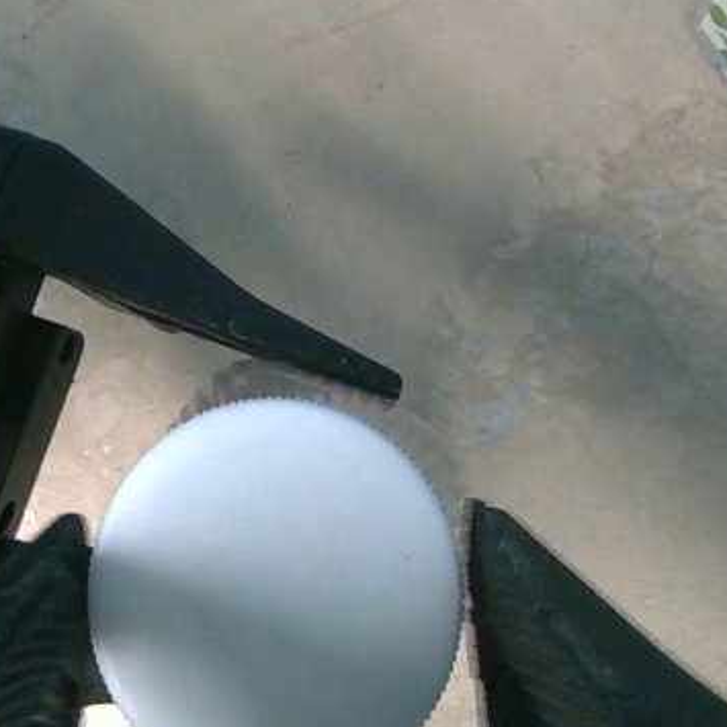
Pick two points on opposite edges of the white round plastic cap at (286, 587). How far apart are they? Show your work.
True size: about 4.0 cm
Opposite edges: (91, 587), (459, 587)
Size in pixels = 459 - 91 = 368 px
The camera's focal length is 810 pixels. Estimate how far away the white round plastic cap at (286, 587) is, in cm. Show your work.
Distance from the camera = focal length * true size / size in pixels = 810 * 4.0 / 368 = 8.8 cm
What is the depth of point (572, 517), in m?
0.269
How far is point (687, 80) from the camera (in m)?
0.305
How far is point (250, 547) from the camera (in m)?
0.088
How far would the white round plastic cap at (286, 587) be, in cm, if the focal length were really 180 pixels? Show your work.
Distance from the camera = focal length * true size / size in pixels = 180 * 4.0 / 368 = 2.0 cm
